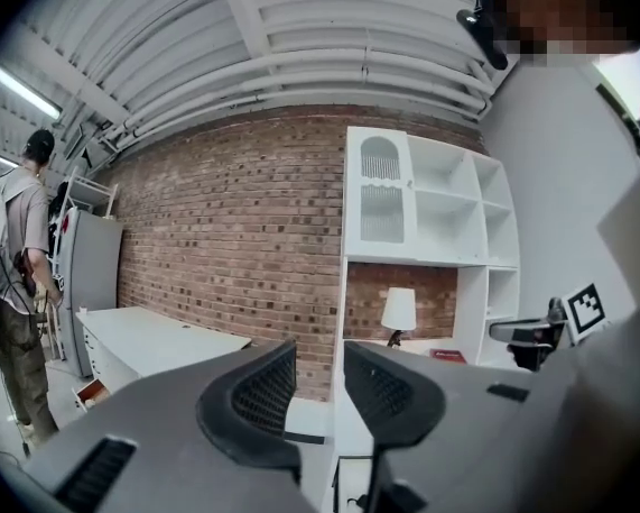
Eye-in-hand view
1. Camera-to-surface at x=230, y=356 range? Answer in a sentence.
The distance between the lens and the surface at x=230, y=356 is 3.1 inches.
2. Is the surface at x=284, y=271 at less than 20 inches from the camera?
no
3. I'd like to know the distance between the surface at x=178, y=259 and the surface at x=195, y=269. Answer in a sentence.
The actual distance between the surface at x=178, y=259 and the surface at x=195, y=269 is close to 8.0 inches.
4. Depth to the surface at x=314, y=241, please. Answer in a sentence.
The picture puts the surface at x=314, y=241 at a depth of 39.6 inches.
